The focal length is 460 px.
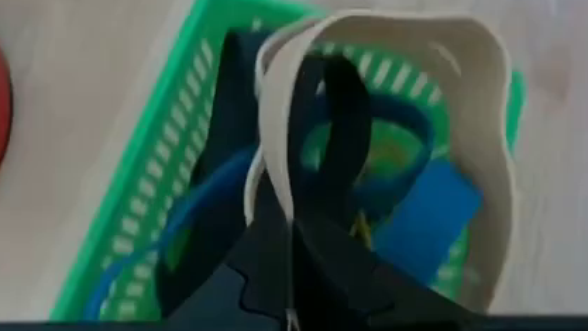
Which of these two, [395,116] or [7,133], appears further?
[7,133]

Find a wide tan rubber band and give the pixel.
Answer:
(490, 148)

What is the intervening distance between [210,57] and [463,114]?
0.290ft

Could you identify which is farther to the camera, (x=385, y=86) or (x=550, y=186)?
(x=550, y=186)

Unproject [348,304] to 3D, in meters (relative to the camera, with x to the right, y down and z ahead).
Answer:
(0.007, 0.019, 0.065)

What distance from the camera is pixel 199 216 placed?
16.6 cm

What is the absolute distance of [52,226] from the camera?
7.33 inches

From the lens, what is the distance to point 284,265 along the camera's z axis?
2.98 inches

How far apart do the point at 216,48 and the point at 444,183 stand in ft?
0.306

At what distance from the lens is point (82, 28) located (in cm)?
21.1

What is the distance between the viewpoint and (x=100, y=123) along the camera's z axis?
199 millimetres

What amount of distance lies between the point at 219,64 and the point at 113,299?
92 millimetres

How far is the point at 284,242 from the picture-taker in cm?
8.4

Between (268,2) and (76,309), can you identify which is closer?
(76,309)

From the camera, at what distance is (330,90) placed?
0.506ft

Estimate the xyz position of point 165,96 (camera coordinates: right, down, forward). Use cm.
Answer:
(-4.3, -2.3, 14.6)

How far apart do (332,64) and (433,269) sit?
72 millimetres

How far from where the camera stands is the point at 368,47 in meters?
0.155
